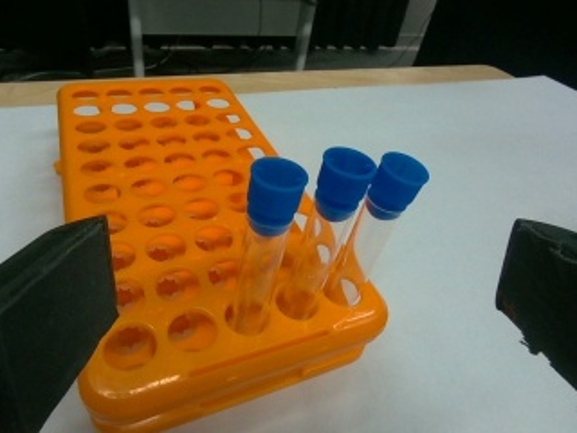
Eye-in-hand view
<question>Checking: how far is the spot at <132, 125> from my camera right now?</question>
<answer>The depth is 25.3 centimeters.</answer>
<question>Which is more close to camera, the spot at <381, 318> or the spot at <496, 40>?</question>
<answer>It looks like the spot at <381, 318> is nearer.</answer>
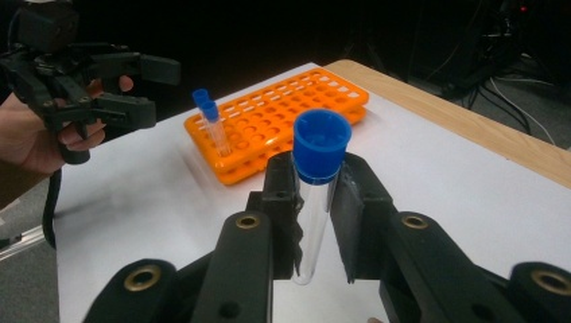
<question>Checking: how far is the spot at <399, 250> from my camera right now?</question>
<answer>The depth is 6.2 centimeters.</answer>
<question>Which is more close to camera, the spot at <18, 242> or the spot at <489, 214>?</question>
<answer>It looks like the spot at <489, 214> is nearer.</answer>
